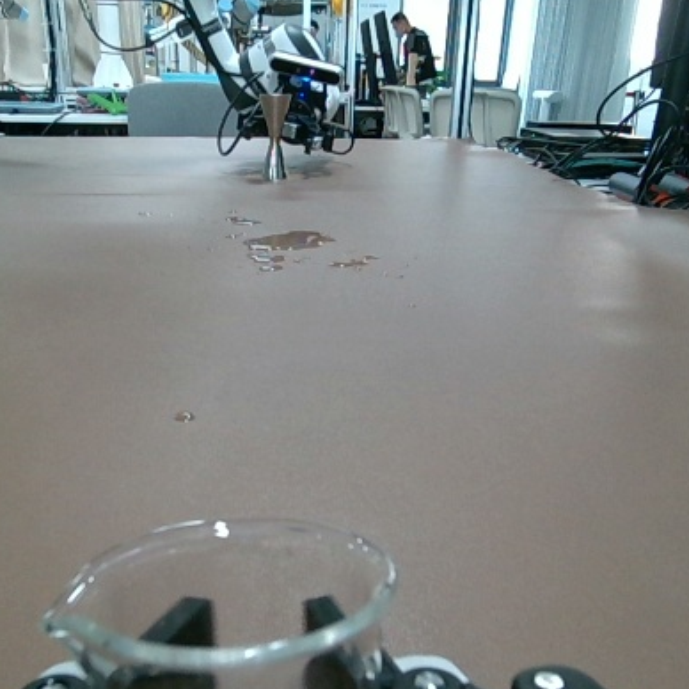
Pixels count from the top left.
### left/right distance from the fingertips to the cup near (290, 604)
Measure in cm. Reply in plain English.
0.7 cm right or so.

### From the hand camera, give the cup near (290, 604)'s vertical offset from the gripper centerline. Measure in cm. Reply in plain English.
Move 0.3 cm up.

